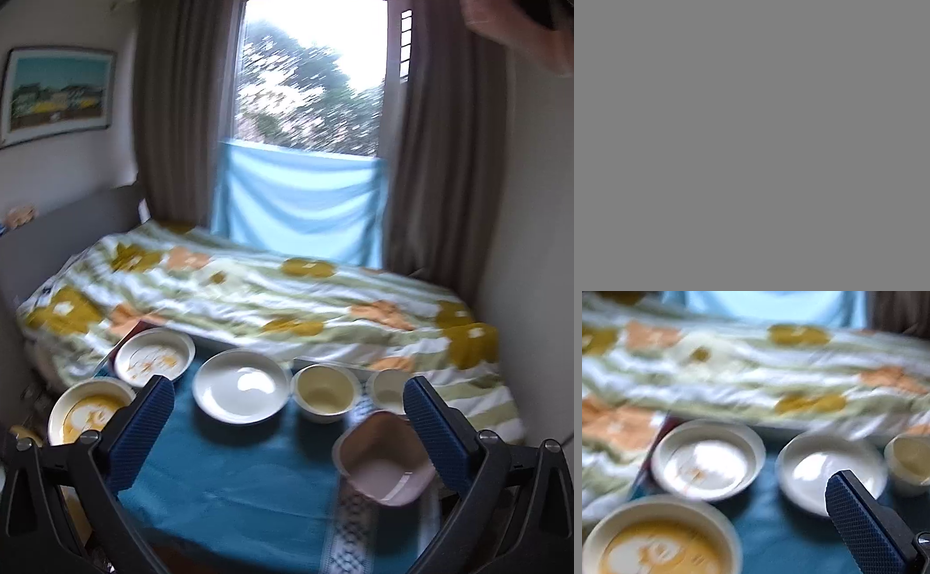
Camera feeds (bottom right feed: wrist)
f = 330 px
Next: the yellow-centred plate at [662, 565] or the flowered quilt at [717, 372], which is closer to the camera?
the yellow-centred plate
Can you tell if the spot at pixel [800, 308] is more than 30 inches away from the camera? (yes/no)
yes
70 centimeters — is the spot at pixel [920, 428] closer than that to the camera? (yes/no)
no
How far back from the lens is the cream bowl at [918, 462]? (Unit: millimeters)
~546 millimeters
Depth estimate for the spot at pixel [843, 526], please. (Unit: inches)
~4.4 inches
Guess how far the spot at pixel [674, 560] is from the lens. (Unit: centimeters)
~41.0 centimeters
